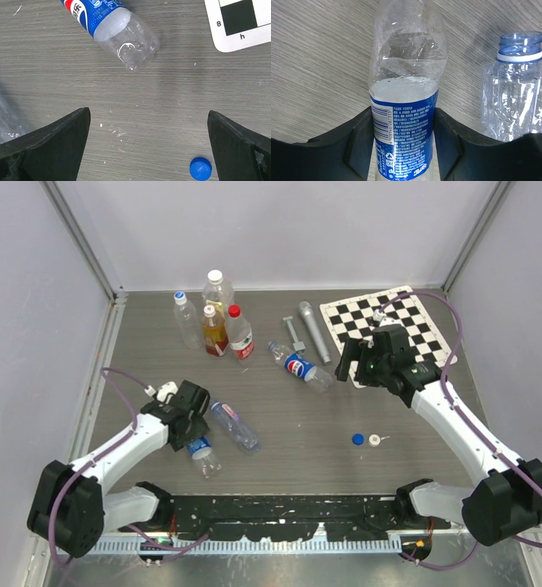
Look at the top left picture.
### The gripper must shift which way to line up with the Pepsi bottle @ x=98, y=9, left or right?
left

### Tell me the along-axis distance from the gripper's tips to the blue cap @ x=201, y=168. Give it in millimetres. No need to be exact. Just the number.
21

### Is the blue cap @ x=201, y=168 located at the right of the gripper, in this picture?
Yes

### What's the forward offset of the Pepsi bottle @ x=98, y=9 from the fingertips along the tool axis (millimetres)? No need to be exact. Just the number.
158

